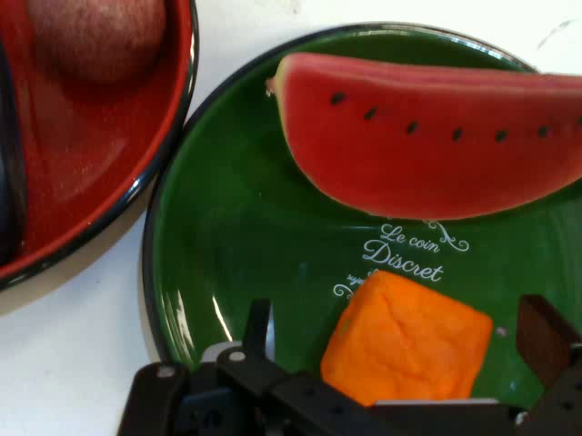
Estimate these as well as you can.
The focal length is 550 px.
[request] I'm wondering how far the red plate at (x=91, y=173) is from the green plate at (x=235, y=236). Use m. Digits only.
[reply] 0.076
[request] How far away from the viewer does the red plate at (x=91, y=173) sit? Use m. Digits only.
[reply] 0.263
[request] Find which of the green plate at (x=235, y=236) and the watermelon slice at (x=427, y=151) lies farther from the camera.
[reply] green plate
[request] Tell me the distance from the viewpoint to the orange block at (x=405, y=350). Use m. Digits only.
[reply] 0.203
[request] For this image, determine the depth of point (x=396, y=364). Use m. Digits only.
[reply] 0.200
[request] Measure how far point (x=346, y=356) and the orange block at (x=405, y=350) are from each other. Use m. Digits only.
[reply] 0.021
